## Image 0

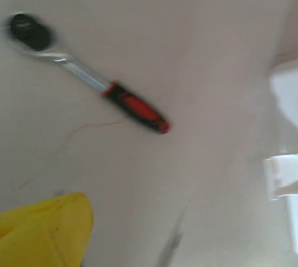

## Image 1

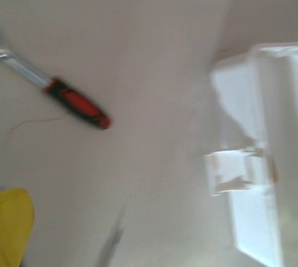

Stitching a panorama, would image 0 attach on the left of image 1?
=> yes
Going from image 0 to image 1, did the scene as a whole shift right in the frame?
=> no
